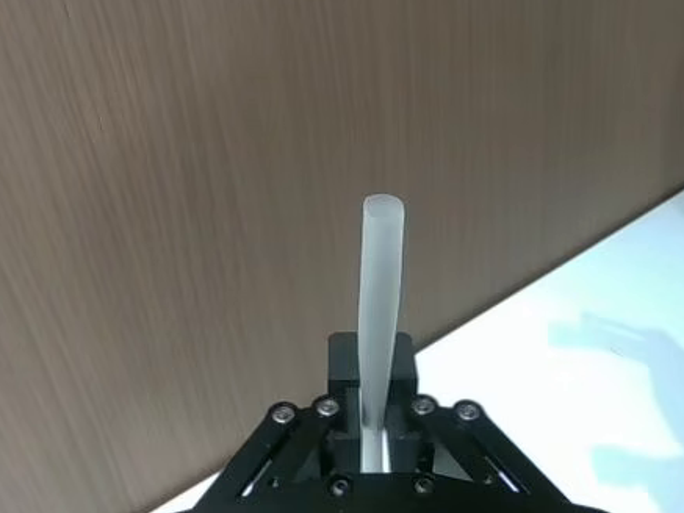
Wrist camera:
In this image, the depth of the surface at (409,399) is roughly 16 cm.
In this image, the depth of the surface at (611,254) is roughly 57 cm.
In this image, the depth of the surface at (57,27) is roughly 25 cm.
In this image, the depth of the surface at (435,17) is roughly 37 cm.
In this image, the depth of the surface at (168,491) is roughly 39 cm.
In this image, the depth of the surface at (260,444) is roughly 14 cm.
